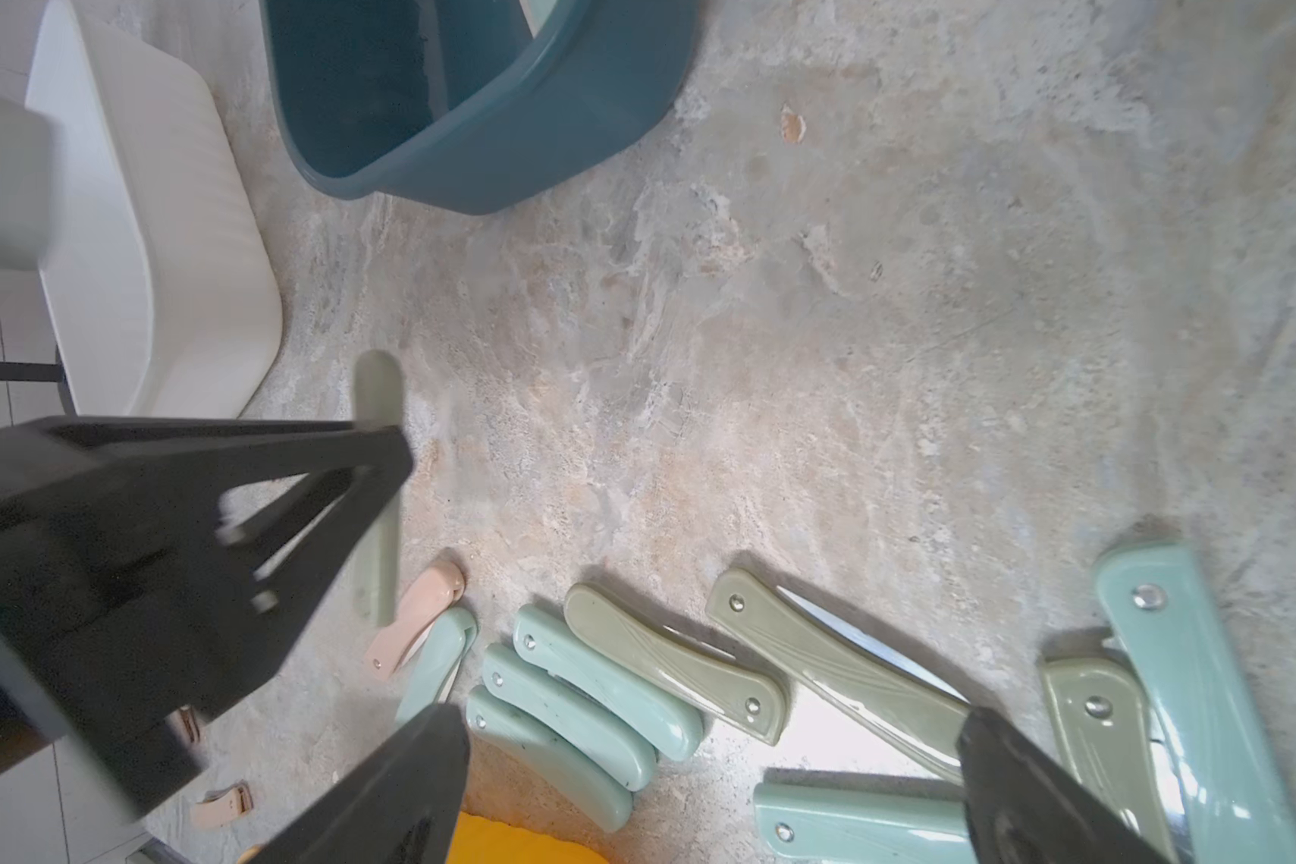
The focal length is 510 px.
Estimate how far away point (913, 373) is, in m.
0.157
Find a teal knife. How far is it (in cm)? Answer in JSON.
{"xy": [664, 720], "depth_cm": 19.9}
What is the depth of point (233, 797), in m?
0.410
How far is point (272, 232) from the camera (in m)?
0.335
